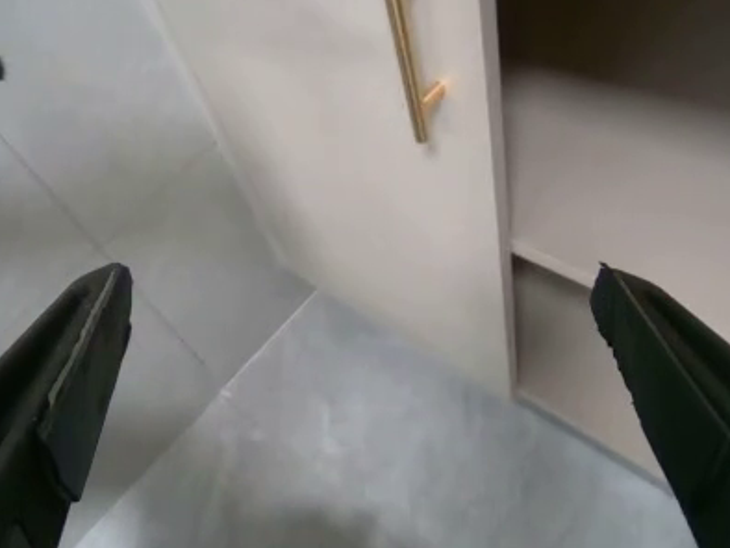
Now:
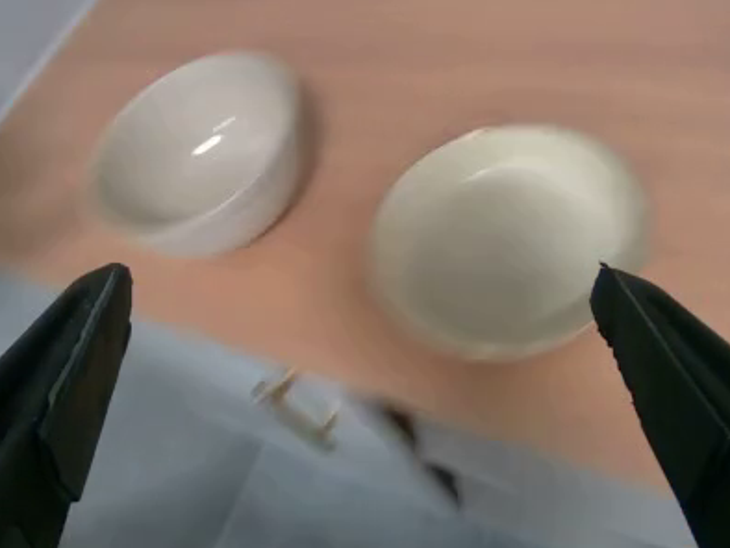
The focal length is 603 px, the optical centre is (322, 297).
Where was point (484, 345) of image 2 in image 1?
out of view
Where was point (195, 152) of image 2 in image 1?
out of view
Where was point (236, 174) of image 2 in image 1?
out of view
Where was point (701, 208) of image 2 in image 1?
out of view
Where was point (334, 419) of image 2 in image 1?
[443, 81]
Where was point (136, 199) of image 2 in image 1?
out of view
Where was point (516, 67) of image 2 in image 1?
out of view
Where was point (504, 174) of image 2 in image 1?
out of view
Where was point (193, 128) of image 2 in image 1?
out of view
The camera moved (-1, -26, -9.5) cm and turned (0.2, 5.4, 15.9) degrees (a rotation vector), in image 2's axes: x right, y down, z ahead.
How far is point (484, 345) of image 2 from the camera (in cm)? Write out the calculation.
Match in image 1: out of view, so can't triangulate
Depth by eye ≈ 29.5 cm
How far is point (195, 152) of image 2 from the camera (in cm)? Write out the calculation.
Match in image 1: out of view, so can't triangulate
Depth by eye ≈ 44.0 cm
